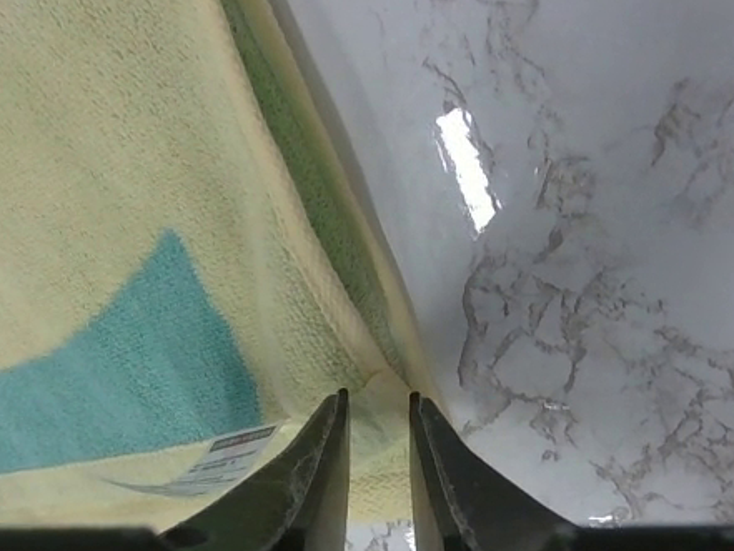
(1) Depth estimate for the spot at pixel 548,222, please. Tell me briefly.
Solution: About 129mm from the camera.
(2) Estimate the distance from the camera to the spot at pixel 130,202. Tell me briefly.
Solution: Around 167mm.
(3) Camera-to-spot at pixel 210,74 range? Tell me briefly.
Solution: Around 143mm.
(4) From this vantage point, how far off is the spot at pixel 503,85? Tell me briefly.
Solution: About 123mm.
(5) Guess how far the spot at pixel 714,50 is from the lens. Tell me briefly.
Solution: Around 106mm.
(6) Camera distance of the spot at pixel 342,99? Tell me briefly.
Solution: It's about 139mm away.
